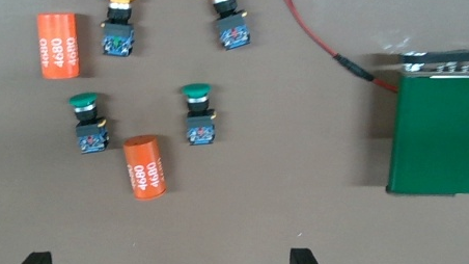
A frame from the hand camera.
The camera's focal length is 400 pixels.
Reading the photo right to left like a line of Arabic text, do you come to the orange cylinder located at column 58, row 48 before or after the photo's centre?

after

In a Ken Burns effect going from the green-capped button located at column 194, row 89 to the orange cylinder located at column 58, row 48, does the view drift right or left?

left

